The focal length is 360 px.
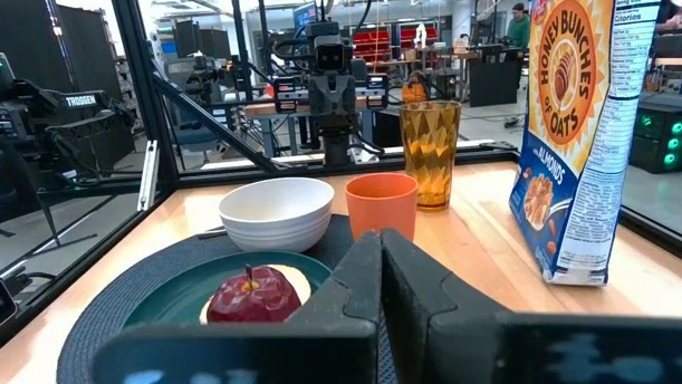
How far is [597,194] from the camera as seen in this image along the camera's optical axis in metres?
0.318

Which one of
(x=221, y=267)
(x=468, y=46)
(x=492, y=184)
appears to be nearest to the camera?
(x=221, y=267)

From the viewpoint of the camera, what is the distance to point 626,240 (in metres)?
0.442

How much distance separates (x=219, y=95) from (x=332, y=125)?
5.944ft

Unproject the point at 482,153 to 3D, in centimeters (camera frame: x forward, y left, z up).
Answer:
(78.9, -30.7, 8.4)

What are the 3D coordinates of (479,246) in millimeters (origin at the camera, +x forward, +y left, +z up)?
(461, -175, -68)

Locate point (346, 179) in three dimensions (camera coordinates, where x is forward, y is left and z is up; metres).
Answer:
(0.743, -0.011, 0.026)

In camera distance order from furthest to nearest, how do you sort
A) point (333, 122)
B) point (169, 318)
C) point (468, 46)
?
point (468, 46)
point (333, 122)
point (169, 318)

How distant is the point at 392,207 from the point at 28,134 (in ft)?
2.635

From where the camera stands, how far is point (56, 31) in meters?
3.402

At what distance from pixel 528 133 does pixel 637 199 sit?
2.832m

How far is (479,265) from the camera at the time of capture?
0.424 meters

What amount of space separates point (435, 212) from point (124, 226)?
512mm

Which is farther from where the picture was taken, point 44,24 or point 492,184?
point 44,24

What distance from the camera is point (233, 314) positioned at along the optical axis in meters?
0.251

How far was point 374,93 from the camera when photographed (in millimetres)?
631

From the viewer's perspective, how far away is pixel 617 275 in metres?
0.383

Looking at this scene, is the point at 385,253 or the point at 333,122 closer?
the point at 385,253

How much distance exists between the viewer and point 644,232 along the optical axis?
0.449m

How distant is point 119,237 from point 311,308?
0.620 m

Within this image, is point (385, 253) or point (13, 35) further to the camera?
point (13, 35)

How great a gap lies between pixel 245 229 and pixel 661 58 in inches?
167.09

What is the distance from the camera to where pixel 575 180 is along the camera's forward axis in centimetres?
33.9
